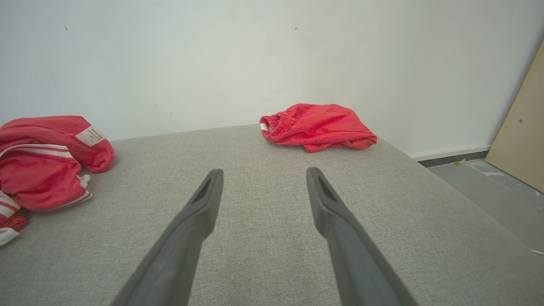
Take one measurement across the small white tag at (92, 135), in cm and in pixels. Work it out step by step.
True size ≈ 3.2 cm
Edges: (82, 142), (100, 130)
Apparent size = sqrt((100 - 82)^2 + (142 - 130)^2) = 22 px
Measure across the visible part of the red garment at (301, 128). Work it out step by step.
True size ≈ 19.9 cm
Edges: (261, 128), (367, 128)
Apparent size = 367 - 261 = 106 px
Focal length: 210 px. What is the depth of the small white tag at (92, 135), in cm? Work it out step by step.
Depth = focal length * true size / apparent size = 210 * 3.2 / 22 = 30.5 cm
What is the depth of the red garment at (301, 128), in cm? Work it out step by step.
Depth = focal length * true size / apparent size = 210 * 19.9 / 106 = 39.4 cm
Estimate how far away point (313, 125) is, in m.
0.356
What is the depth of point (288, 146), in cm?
37.3
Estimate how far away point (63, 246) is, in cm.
20.8
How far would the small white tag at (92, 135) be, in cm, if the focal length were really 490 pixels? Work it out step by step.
Depth = focal length * true size / apparent size = 490 * 3.2 / 22 = 71.3 cm
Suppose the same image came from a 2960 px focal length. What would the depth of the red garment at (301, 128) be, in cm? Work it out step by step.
Depth = focal length * true size / apparent size = 2960 * 19.9 / 106 = 555.7 cm
